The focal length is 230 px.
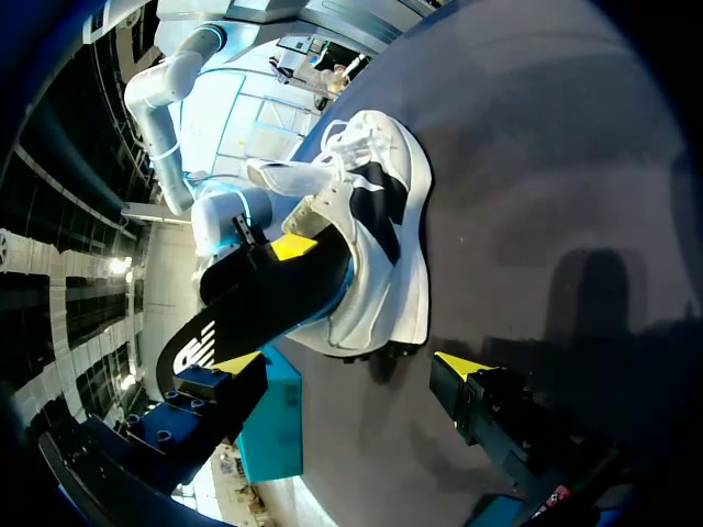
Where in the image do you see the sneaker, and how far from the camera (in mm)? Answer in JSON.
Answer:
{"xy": [379, 253], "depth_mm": 182}

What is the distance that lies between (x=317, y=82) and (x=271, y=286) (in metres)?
3.021

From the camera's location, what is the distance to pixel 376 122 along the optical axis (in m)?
0.217

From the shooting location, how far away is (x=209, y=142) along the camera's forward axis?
1.575 m

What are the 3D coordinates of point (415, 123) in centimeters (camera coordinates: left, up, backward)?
(-8.1, 17.7, -23.5)

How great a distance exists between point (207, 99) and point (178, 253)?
5.834 m

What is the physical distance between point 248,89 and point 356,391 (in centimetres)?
390.4

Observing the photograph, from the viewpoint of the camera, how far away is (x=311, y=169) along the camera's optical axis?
18.2cm

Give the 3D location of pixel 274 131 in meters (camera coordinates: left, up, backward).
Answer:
(1.179, 2.158, -3.045)

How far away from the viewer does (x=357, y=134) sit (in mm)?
214

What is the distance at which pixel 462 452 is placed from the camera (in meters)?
0.134

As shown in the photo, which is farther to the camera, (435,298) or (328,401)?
(328,401)

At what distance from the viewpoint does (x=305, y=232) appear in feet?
0.703

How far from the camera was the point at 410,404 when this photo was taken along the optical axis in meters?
0.197

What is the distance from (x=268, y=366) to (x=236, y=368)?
439 millimetres

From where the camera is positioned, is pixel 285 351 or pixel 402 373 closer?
pixel 402 373

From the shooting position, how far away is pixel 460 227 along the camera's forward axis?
0.592ft

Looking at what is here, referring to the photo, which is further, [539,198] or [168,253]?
[168,253]
